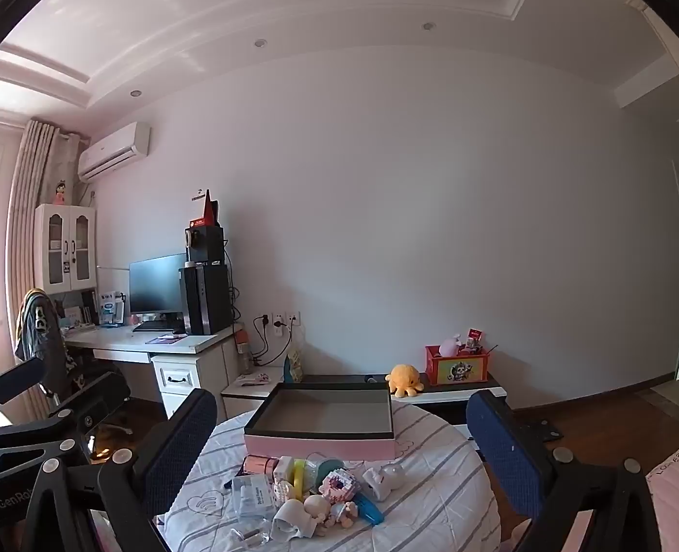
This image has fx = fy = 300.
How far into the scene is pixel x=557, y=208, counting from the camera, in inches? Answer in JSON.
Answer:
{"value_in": 61}
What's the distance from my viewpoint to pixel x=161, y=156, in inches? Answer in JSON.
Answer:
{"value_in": 73}
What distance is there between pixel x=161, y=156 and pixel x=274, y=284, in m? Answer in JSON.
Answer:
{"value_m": 1.38}
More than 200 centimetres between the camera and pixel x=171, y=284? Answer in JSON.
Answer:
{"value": false}
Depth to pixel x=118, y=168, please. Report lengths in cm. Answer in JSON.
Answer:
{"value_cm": 191}
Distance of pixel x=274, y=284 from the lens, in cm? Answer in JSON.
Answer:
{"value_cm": 175}
